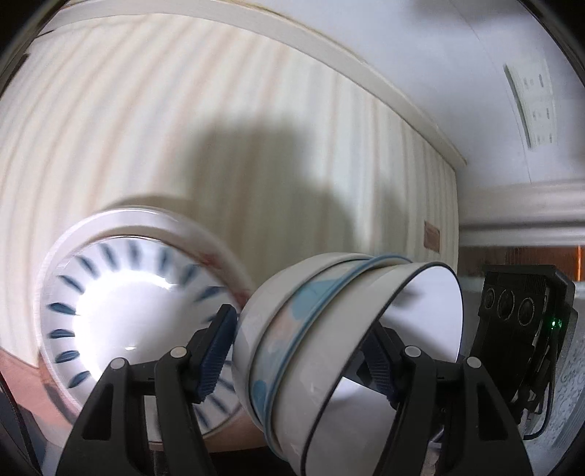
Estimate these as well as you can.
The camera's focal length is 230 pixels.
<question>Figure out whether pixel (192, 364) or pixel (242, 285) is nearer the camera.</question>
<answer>pixel (192, 364)</answer>
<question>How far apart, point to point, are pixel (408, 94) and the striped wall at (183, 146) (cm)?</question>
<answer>38.6</answer>
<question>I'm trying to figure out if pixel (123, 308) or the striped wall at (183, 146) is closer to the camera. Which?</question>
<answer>pixel (123, 308)</answer>
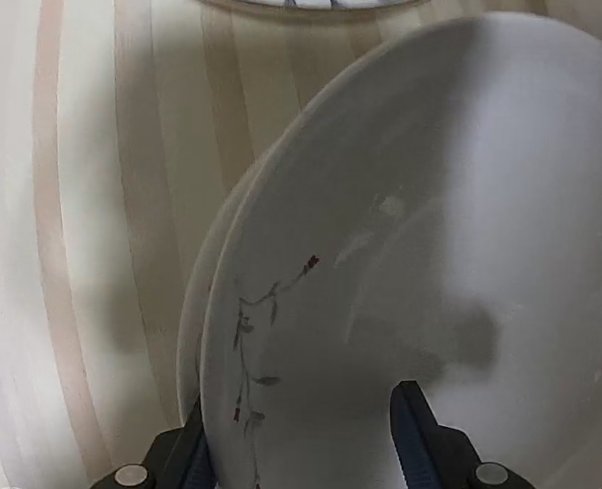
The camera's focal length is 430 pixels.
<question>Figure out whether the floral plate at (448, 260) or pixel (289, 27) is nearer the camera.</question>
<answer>floral plate at (448, 260)</answer>
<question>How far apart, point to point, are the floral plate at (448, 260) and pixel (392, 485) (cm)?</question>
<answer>7.8</answer>
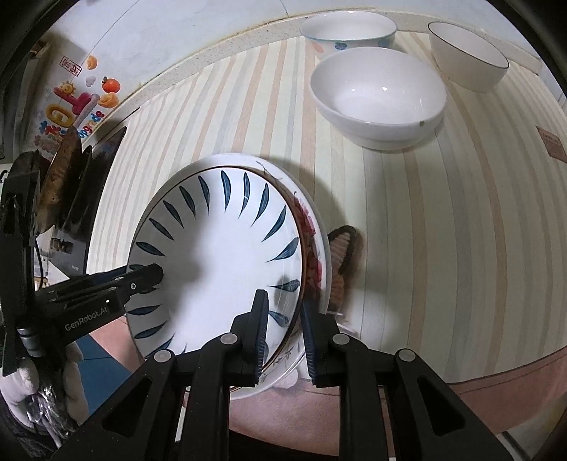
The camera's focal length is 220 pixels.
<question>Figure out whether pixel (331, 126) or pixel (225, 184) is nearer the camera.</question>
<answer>pixel (225, 184)</answer>
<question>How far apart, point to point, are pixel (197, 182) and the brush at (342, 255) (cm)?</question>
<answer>13.1</answer>
